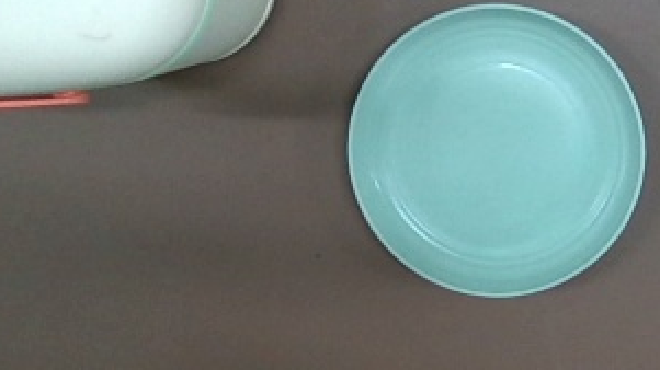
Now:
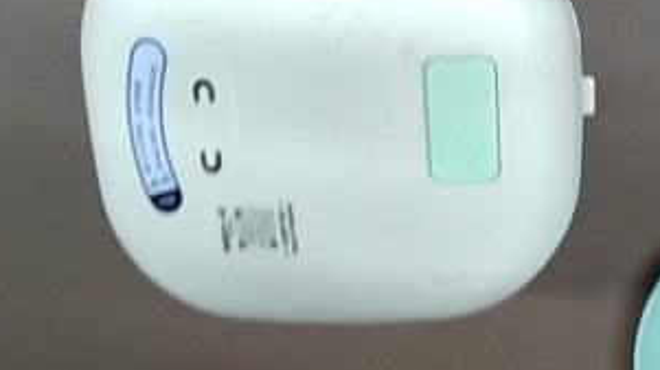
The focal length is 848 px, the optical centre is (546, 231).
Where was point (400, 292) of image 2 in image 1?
[63, 54]
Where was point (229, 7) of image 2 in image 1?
out of view
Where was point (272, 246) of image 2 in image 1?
out of view
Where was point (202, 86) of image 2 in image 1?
out of view
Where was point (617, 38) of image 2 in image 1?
out of view
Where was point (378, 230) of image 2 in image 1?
[33, 0]
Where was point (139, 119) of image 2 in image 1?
out of view
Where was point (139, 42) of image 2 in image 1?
out of view
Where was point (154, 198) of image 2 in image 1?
out of view
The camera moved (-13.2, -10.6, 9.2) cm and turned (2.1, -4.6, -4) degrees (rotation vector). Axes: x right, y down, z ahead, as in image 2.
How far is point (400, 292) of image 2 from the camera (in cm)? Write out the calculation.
Match in image 1: (63, 54)
Lens distortion: small
Without the rotation = (63, 54) rotated by (-2.1, 4.6, 4) degrees = (164, 63)
Shift in x = 164 - 400 = -236 px
Pixels from centre = 164 - 546 = -382 px
Depth = (focal length * move right - pixels from centre * move ahead) / shift = (848 * (-13.2) - (-382) * 9.2) / (-236) = (-11193.6 - (-3514.4)) / (-236) = -7679.2 / (-236) = 32.5 cm
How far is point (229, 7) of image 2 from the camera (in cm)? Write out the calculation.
Match in image 1: out of view, so can't triangulate
Estimated depth ≈ 29.3 cm
